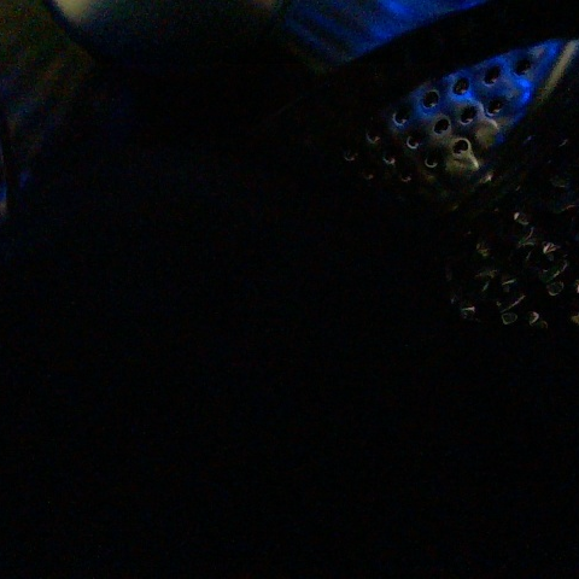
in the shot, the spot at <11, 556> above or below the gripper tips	below
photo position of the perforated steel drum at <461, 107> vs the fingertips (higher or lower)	higher
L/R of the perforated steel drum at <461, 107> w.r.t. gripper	right
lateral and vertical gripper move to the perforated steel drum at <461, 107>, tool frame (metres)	0.109 right; 0.021 up
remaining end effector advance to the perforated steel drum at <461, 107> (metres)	0.230
